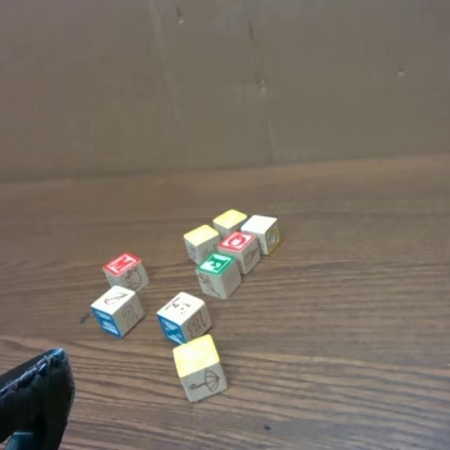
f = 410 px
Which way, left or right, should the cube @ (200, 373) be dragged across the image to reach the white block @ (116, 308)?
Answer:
left
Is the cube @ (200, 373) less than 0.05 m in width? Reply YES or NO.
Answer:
YES
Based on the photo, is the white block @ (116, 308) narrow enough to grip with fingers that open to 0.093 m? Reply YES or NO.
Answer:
YES
